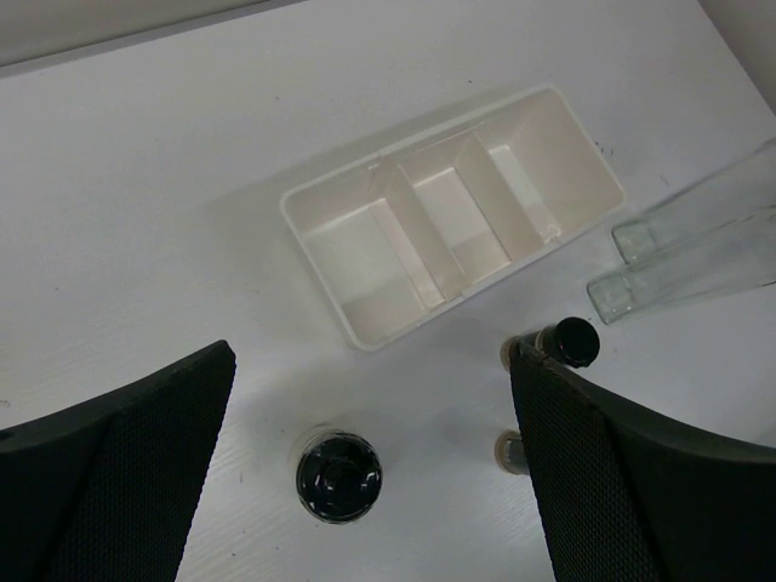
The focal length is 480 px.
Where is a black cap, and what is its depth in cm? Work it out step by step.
Location: (337, 472)
Opposite edges: (304, 503), (376, 454)
Apparent span = √((376 − 304)² + (503 − 454)²) = 87 px
True span ≈ 5.6 cm
Depth = focal length × true span / apparent span = 480 × 5.6 / 87 = 30.9 cm
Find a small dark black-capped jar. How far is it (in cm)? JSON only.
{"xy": [570, 342], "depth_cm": 38.1}
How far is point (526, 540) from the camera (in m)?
0.442
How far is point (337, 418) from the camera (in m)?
0.430
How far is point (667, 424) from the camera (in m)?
0.084
